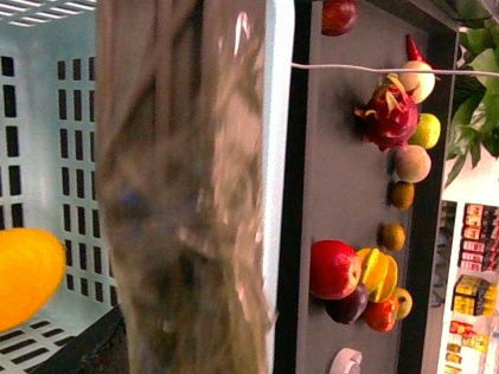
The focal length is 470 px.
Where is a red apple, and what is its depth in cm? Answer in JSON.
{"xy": [336, 264], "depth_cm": 76.6}
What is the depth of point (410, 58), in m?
1.085
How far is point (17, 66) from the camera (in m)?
0.334
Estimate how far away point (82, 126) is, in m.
0.340
